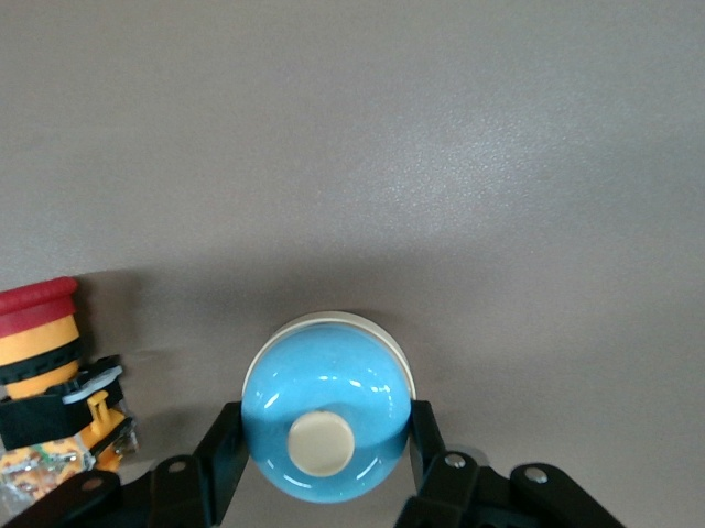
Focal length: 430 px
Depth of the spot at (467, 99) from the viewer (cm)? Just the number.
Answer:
16
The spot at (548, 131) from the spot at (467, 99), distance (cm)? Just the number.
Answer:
3
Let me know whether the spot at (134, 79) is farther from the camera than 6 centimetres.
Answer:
Yes.
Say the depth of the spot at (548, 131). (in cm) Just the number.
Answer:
16
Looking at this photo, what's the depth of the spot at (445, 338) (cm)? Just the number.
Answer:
16
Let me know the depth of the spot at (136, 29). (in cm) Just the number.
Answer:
16
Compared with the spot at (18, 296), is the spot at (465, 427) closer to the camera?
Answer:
No.
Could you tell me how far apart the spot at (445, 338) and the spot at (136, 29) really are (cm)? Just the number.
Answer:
17
